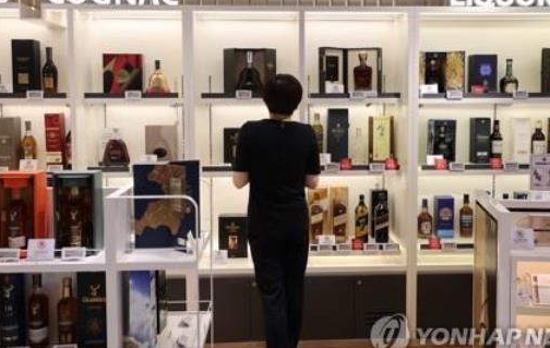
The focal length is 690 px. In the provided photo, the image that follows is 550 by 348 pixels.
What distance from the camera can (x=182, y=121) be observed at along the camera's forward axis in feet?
15.2

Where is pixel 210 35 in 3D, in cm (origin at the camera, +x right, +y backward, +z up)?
(-45, -484, 97)

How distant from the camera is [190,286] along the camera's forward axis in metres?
4.43

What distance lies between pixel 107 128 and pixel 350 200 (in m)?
1.77

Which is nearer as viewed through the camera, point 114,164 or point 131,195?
point 131,195

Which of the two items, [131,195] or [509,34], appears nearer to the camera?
[131,195]

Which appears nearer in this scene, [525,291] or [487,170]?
[525,291]

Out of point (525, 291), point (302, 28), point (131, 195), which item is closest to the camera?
point (131, 195)

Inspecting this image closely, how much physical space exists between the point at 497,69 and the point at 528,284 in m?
2.14

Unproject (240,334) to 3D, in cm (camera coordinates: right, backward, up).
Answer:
(-22, -449, -103)

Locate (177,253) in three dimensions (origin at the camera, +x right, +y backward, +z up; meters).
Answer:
(-0.35, -2.50, -0.29)

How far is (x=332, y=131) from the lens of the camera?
469 centimetres

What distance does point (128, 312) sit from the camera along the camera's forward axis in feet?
8.28

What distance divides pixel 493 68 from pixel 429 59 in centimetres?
47

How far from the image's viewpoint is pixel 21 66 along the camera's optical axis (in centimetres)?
456

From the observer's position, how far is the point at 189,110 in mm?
4486

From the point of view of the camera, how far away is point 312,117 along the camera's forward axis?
15.9 feet

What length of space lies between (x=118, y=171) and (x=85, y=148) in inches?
10.2

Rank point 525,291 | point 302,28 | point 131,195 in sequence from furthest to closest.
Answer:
point 302,28 > point 525,291 > point 131,195

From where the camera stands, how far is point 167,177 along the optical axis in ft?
8.39

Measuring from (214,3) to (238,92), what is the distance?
2.94 ft

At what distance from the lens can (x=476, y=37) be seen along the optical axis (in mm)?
4970

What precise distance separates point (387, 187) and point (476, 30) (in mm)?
1295
